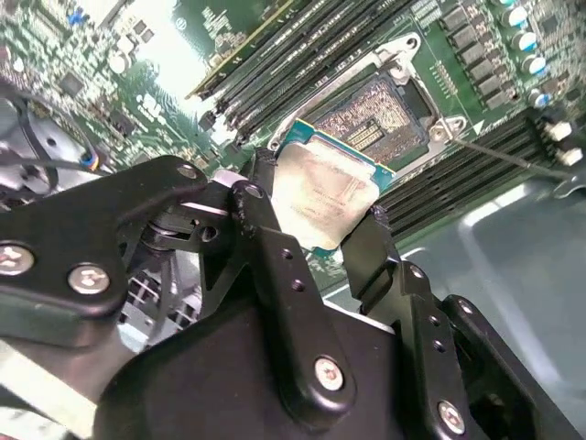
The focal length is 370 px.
(1) Where in the image do you see the cpu, and how far from the camera (in centimetres)? (Use "missing" if it's out of view.)
Solution: column 325, row 188, 14.3 cm
(2) Guess how far point column 159, row 311 is from the lens. I need it in centimetres.
Solution: It's about 22.1 cm away.
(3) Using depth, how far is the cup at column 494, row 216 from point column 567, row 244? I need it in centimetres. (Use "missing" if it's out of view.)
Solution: missing
(4) Tell me if point column 89, row 232 is nearer to the camera than 10 cm.
Solution: Yes
